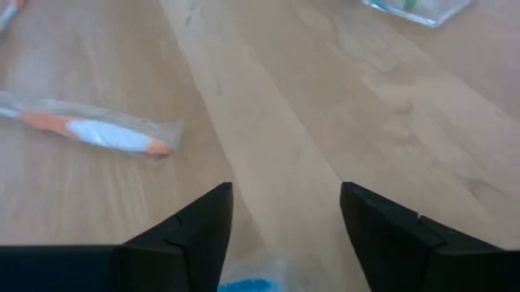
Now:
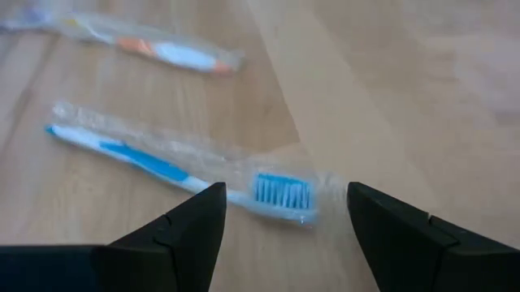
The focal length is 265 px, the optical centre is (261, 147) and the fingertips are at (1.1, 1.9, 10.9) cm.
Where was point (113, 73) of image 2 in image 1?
[22, 160]
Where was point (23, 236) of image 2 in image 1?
out of view
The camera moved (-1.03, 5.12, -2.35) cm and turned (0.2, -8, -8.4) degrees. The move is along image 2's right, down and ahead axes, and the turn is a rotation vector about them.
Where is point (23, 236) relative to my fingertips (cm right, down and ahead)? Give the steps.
Same point in image 1: out of view, so can't triangulate
Depth by eye: about 14.1 cm
Right of the camera: about -12.8 cm
Down from the camera: about 4.8 cm
Offset = (right, down, depth) - fingertips = (-12.8, 4.8, 14.1) - (1.1, 1.9, 10.9) = (-13.9, 2.9, 3.2) cm
Between the fingers? no
